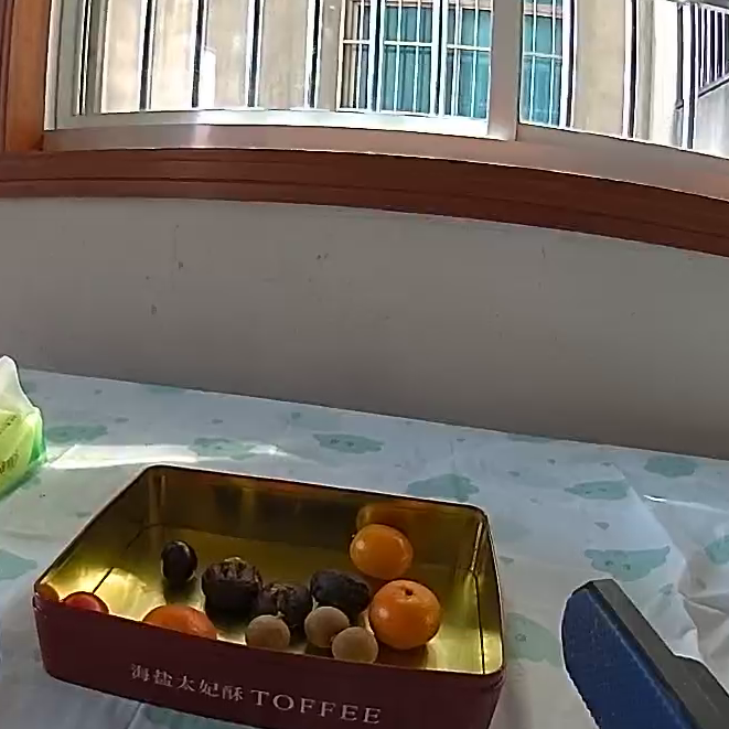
Input: Splitting the image with a vertical line between the orange at column 404, row 613 and the wrinkled dark fruit at column 232, row 583, is the orange at column 404, row 613 in the right or left part?
A: left
B: right
Output: B
Input: If the orange at column 404, row 613 started tipping sideways toward the wrinkled dark fruit at column 232, row 583, which side of the orange at column 404, row 613, left or right as the camera sees it, would need a brace?
A: left
B: right
Output: A
